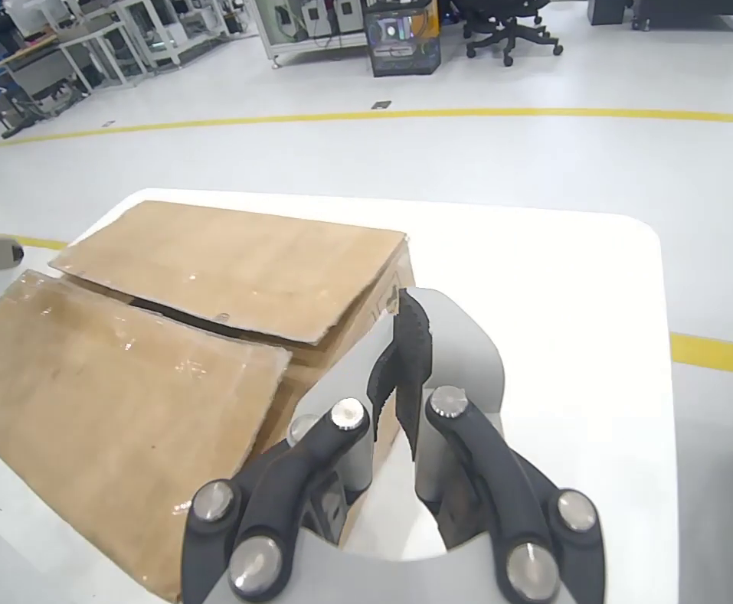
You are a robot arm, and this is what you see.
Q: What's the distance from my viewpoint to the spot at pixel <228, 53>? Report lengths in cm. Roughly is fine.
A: 418 cm
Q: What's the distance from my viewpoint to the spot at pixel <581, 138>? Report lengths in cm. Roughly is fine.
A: 167 cm
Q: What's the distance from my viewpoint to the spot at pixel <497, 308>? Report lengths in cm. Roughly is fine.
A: 40 cm
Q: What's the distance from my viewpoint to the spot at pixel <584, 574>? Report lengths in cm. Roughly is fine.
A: 5 cm
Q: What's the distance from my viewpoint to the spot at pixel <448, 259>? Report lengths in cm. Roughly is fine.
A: 47 cm
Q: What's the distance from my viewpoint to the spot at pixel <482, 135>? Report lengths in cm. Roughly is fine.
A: 188 cm
